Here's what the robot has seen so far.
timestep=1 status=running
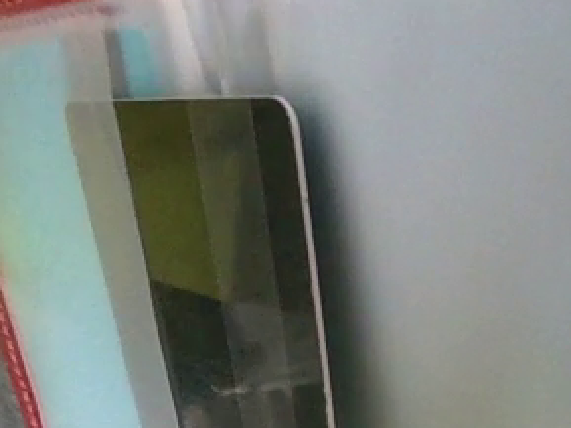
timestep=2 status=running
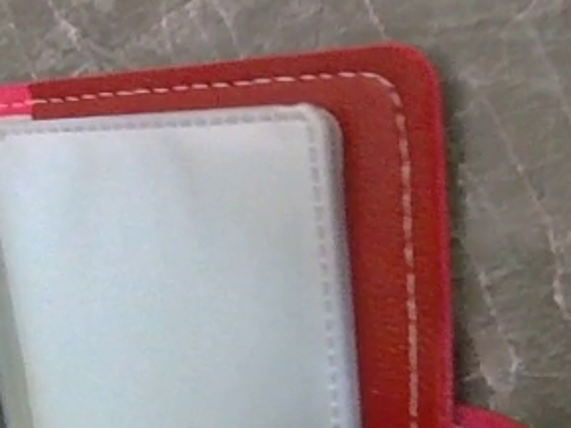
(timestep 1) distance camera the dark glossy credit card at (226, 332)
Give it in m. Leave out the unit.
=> 0.101
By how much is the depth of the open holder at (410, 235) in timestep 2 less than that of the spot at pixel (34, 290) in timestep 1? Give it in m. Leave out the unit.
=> 0.056
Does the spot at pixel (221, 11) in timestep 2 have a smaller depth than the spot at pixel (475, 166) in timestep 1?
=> nope
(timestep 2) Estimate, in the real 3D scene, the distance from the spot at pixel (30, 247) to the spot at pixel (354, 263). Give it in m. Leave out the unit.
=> 0.049
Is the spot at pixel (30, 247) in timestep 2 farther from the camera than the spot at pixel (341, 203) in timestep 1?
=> yep
